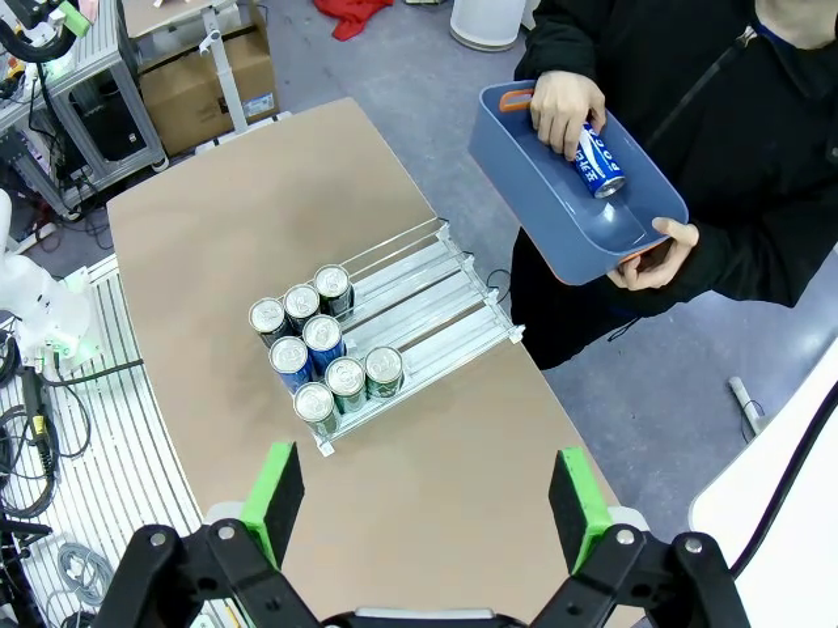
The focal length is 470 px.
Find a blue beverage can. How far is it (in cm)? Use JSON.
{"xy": [290, 352], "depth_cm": 60.4}
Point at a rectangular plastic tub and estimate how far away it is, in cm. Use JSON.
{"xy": [583, 234], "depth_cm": 49.1}
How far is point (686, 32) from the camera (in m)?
0.447
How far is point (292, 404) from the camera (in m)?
0.721
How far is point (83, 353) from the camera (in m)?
0.837
